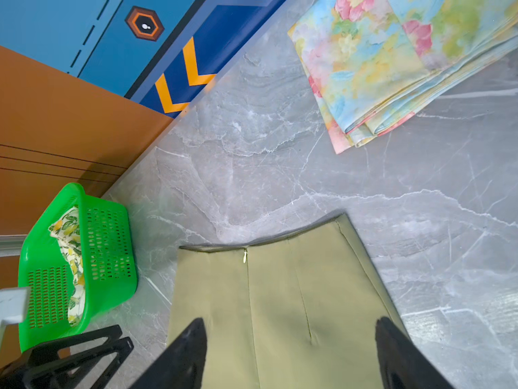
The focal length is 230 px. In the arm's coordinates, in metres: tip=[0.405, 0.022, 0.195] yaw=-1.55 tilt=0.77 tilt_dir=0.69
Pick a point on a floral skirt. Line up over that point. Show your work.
Floral skirt: pixel (378, 63)
Spot straight below the gripper: (373, 264)
Gap right in the picture ~ 0.018 m
Gap up in the picture ~ 0.200 m
Picture right, in the arm's axes = (cos(yaw), sin(yaw)) = (cos(-1.55), sin(-1.55)) = (0.021, -1.000)
Picture up, in the arm's axes = (-sin(yaw), cos(yaw)) = (1.000, 0.021)
Move = gap right * picture right + gap up * picture up = 0.018 * (0.021, -1.000) + 0.200 * (1.000, 0.021) = (0.200, -0.014) m
Target = tip + move = (0.405, 0.022) + (0.200, -0.014) = (0.605, 0.008) m
Distance to move = sqrt(0.200**2 + (-0.014)**2) = 0.200 m
Lined up to begin with (within 0.02 m)? 0.200 >= 0.02, so no
